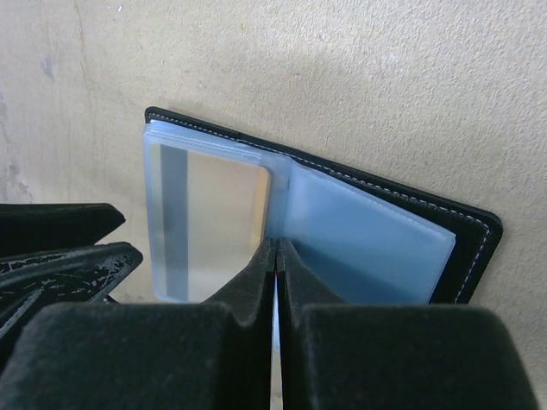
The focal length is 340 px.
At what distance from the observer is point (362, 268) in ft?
0.403

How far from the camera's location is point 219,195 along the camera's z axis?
146mm

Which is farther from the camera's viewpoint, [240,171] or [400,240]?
[240,171]

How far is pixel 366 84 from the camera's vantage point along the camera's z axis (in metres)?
0.112

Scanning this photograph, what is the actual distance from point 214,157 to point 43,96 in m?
0.190

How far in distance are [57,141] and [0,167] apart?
6.06 inches

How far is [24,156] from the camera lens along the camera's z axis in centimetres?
30.6

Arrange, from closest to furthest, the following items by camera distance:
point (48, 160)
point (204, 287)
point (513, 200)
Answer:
1. point (513, 200)
2. point (204, 287)
3. point (48, 160)

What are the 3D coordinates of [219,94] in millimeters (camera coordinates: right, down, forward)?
(-24, -49, 150)

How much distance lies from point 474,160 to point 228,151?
89mm

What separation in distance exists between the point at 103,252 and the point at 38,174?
0.223 metres

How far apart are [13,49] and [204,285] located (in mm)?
236

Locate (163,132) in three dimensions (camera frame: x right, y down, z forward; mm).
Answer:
(-49, -32, 152)

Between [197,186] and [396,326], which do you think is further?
[197,186]

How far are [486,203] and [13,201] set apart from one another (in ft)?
1.423

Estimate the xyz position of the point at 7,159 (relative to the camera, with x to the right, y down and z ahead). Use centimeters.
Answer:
(-26.2, -4.5, 33.4)

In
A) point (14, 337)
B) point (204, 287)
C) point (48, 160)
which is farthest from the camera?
point (48, 160)

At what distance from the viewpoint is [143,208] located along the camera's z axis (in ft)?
0.707

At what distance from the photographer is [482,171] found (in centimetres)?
9.9

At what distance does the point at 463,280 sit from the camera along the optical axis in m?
0.106

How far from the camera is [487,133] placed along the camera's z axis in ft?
0.314

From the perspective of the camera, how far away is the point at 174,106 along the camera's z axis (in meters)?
0.170

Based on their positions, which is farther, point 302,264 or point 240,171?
point 240,171
